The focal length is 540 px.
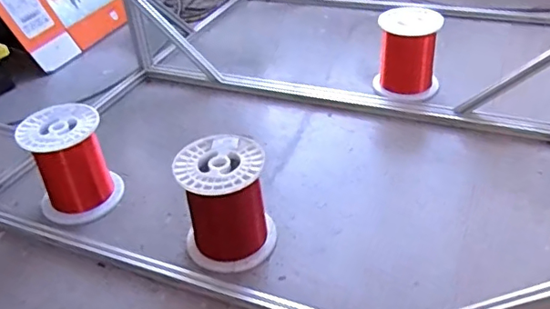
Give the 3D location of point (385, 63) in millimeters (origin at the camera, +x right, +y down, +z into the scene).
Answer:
(345, -285, 1674)

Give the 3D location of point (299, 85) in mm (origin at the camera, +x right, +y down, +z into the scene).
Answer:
(78, -223, 1741)

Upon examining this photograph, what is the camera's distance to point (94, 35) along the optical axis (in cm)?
217.7

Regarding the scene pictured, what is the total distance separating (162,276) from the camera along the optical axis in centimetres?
121.6

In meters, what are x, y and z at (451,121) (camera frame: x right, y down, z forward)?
(0.514, -0.097, 1.564)

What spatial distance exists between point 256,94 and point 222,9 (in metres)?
0.799

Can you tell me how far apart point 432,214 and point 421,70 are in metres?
0.567

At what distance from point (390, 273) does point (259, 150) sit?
1.279ft

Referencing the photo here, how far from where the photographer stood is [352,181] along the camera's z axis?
4.615 ft

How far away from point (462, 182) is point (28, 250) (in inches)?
42.50

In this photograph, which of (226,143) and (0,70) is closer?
(226,143)

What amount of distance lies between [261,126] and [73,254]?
2.205ft

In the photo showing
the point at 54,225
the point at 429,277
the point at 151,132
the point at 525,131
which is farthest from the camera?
the point at 151,132

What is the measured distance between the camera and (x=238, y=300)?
1146 millimetres

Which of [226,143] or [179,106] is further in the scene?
[179,106]

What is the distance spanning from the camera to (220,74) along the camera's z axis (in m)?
1.853

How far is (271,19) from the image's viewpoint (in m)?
2.303

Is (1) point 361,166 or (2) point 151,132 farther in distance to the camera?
(2) point 151,132

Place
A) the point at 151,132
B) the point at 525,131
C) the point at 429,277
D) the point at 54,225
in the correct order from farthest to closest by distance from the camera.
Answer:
the point at 151,132
the point at 525,131
the point at 54,225
the point at 429,277

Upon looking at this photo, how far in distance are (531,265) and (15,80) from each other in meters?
1.731

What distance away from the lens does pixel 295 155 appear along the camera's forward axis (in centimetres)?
151.7

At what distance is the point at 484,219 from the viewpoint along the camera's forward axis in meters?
1.268

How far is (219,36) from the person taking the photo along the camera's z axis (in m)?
2.121
